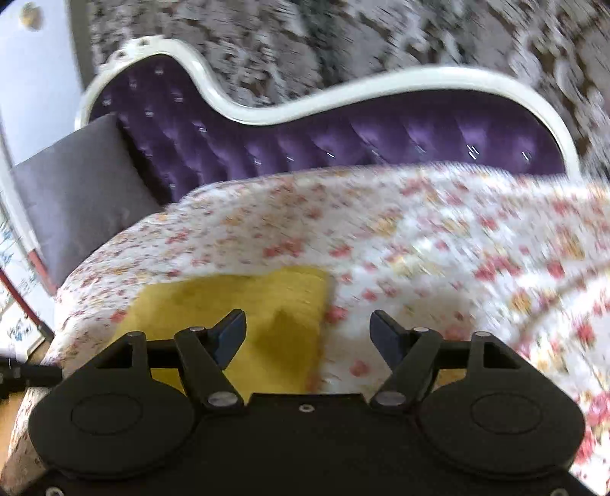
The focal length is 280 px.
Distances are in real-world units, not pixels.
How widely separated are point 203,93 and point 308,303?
0.66 meters

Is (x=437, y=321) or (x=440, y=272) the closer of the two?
(x=437, y=321)

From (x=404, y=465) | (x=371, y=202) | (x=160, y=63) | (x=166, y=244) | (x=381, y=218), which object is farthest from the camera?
(x=160, y=63)

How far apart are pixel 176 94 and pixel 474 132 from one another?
70.1 centimetres

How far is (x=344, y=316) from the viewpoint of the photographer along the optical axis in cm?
24.2

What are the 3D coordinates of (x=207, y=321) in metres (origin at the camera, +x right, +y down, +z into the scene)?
(-0.089, 0.062, 0.237)

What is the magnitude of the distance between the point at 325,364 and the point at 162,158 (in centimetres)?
72.6

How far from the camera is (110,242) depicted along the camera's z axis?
0.56m

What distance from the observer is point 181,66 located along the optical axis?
59.0 centimetres

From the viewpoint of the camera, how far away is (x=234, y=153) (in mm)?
649

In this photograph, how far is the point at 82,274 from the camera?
0.47m

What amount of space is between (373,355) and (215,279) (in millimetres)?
185

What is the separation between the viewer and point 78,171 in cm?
50.0

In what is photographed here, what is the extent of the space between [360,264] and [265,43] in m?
0.57

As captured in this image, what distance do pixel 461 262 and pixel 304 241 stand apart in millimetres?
192

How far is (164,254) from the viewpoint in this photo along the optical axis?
1.442 feet

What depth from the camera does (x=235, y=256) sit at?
0.37 metres

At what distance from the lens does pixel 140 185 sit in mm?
620

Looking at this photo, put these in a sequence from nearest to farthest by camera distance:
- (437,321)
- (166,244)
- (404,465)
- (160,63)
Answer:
(404,465), (437,321), (166,244), (160,63)

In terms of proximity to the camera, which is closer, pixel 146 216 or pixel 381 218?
pixel 381 218

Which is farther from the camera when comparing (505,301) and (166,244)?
(166,244)

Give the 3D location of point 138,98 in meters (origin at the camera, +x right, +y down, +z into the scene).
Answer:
(-0.470, -0.424, 0.605)

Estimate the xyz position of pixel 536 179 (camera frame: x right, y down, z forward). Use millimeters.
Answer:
(386, -122, 355)
